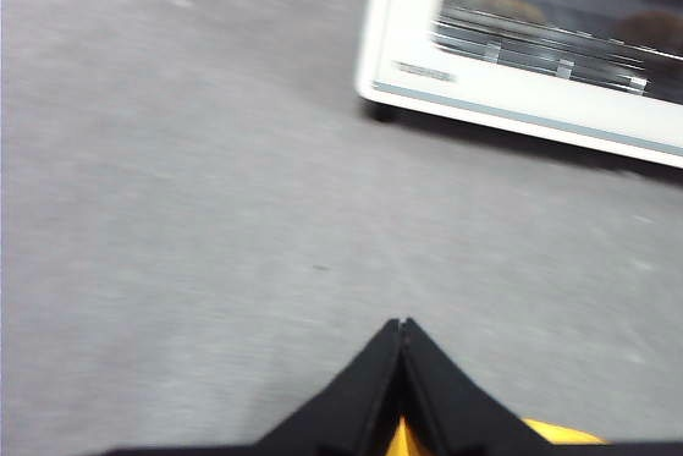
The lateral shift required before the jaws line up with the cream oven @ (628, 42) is 14.6 cm right.
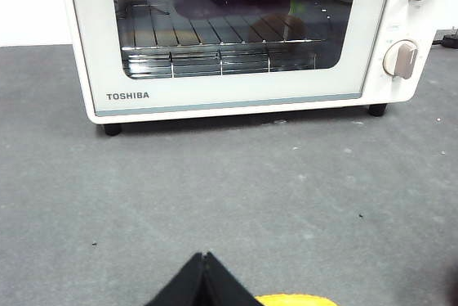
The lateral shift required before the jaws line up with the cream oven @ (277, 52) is 7.4 cm right.
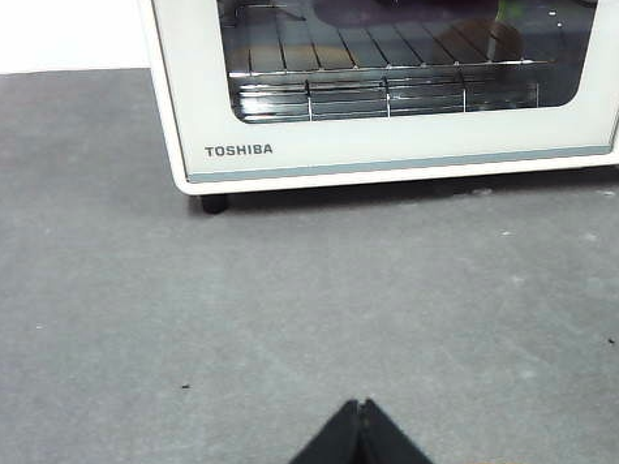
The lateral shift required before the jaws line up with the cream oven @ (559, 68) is 12.7 cm right.
